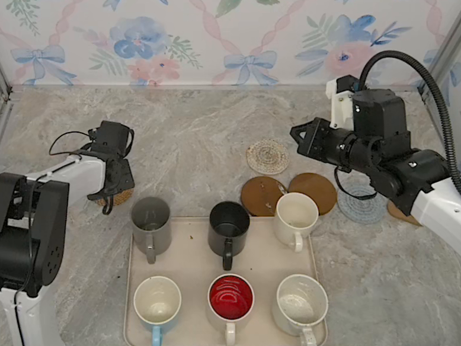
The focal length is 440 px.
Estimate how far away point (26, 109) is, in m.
1.188
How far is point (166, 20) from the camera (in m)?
1.096
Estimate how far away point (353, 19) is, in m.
1.106
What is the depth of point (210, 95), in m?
1.218
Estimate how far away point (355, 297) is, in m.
0.877
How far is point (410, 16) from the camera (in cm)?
109.1
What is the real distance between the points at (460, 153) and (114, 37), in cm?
93.5
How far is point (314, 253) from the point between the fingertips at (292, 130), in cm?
28.7
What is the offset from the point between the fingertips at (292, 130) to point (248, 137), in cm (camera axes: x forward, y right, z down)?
32.3, -3.7, 1.5
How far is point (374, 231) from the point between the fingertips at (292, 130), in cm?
34.0
